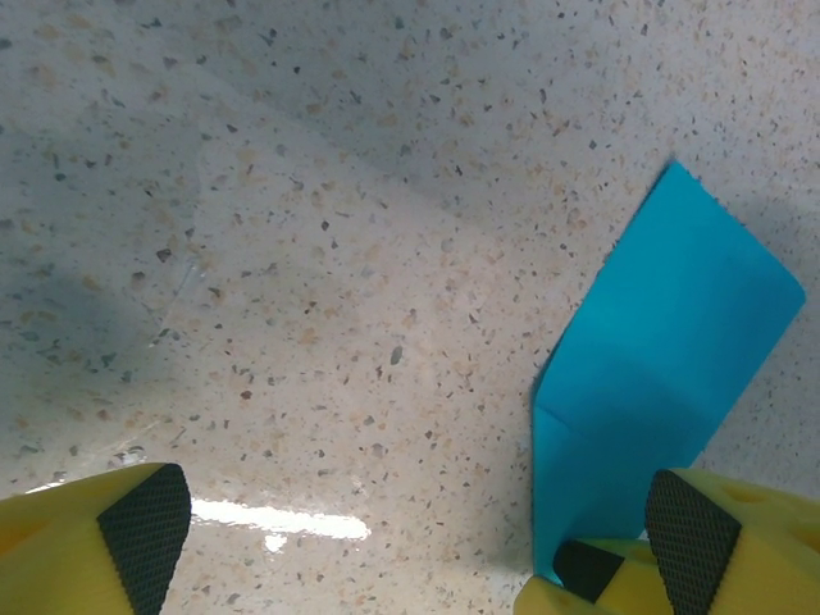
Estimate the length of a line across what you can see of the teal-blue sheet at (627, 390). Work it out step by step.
Actual size ≈ 15.1 cm
Edges: (533, 527), (741, 226)
Size in the image = √((741 - 533)² + (527 - 226)²) = 366 px
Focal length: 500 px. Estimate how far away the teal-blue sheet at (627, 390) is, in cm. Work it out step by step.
Depth = focal length × actual size / size in the image = 500 × 15.1 / 366 = 20.6 cm
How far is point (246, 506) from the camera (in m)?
0.13
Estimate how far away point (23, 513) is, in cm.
7.1
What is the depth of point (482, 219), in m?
0.14
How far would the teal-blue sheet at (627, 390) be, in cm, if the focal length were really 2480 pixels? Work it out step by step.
Depth = focal length × actual size / size in the image = 2480 × 15.1 / 366 = 102.3 cm
